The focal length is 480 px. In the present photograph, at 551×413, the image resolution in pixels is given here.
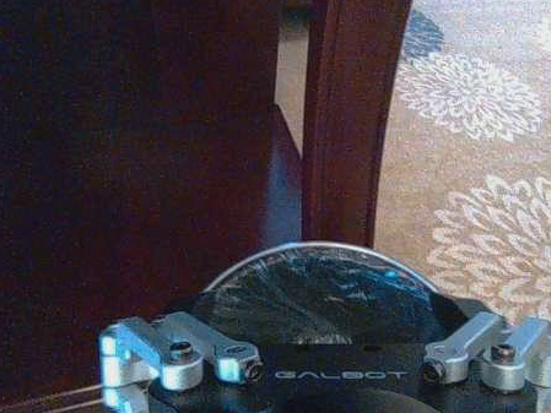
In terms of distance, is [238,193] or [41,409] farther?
[238,193]

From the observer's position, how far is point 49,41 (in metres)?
0.648

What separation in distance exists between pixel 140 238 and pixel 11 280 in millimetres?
152

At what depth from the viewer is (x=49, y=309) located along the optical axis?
1.835 ft

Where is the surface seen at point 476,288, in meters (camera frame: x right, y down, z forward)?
(0.291, 0.119, 0.682)

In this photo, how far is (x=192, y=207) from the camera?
0.663 metres

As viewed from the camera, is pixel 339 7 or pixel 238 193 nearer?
pixel 339 7

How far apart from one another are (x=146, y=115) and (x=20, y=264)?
0.274m

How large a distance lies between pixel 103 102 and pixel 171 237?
0.240 meters

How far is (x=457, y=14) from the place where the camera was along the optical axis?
1.289 metres

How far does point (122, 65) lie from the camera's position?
0.687 metres

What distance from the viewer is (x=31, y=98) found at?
2.243ft

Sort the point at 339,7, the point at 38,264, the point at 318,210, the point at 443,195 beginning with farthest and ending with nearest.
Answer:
the point at 443,195, the point at 38,264, the point at 318,210, the point at 339,7

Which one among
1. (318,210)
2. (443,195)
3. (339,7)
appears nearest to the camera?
(339,7)

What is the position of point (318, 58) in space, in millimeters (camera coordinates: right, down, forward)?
(33, -115, 365)

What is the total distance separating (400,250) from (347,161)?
342 mm

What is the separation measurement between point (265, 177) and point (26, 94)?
35.3 cm

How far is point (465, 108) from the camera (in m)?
0.979

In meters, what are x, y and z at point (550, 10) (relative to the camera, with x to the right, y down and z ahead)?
(0.813, -0.582, 1.350)

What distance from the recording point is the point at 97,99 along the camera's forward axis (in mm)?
708

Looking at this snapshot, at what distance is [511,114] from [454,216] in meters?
0.353

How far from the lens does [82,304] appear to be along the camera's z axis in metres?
0.566
